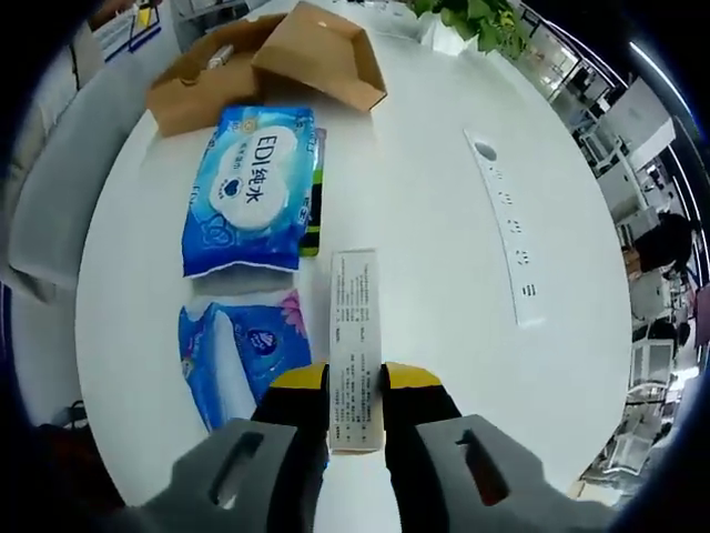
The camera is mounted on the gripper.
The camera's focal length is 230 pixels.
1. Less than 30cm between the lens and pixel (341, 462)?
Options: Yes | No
Yes
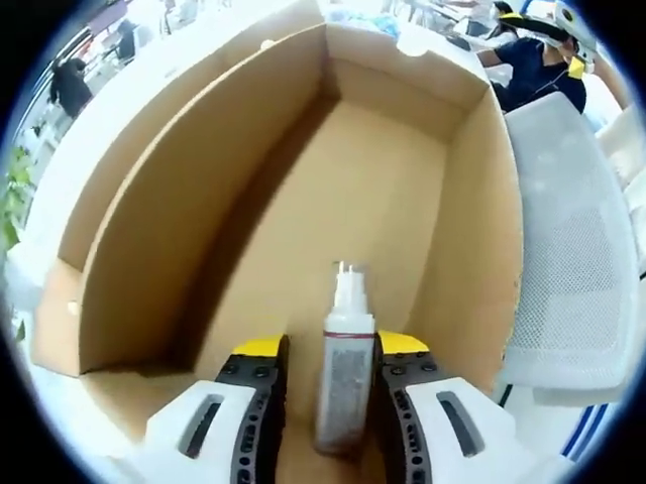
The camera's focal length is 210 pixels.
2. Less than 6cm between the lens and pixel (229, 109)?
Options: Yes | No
No
